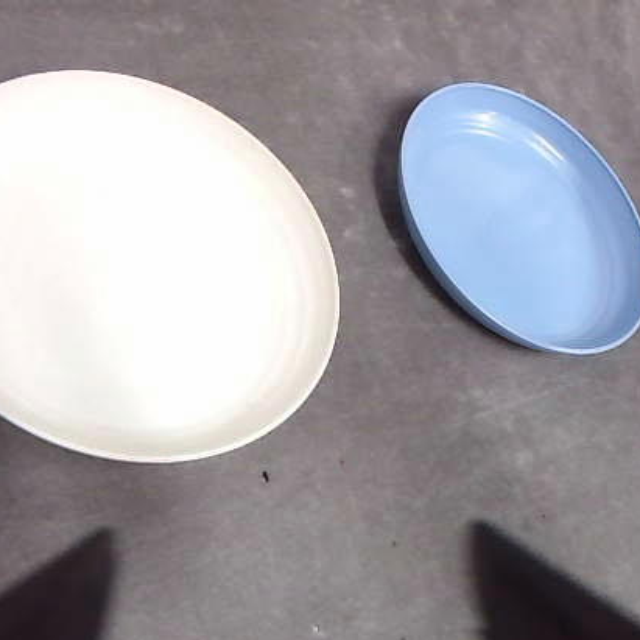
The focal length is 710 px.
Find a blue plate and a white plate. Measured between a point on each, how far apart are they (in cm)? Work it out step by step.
Blue plate: at (523, 221), depth: about 48.4 cm
White plate: at (116, 265), depth: about 34.3 cm
Offset in the image plane: about 24.8 cm
Depth offset = 48.4 - 34.3 = 14.1 cm
Straight-line distance = sqrt(offset in the image plane^2 + depth offset^2) = sqrt(24.8^2 + 14.1^2) = 28.5 cm
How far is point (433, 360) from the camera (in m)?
0.410
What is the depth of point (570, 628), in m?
0.085
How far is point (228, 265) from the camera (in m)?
0.370
